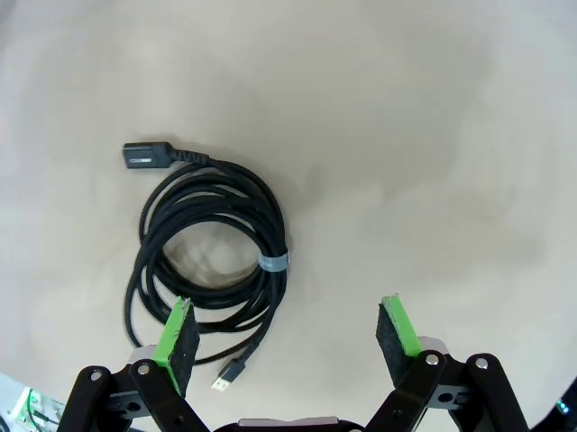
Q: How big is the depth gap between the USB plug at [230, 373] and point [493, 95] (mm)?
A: 52 millimeters
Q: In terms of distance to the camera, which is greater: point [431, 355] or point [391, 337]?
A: point [391, 337]
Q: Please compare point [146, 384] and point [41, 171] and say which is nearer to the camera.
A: point [146, 384]
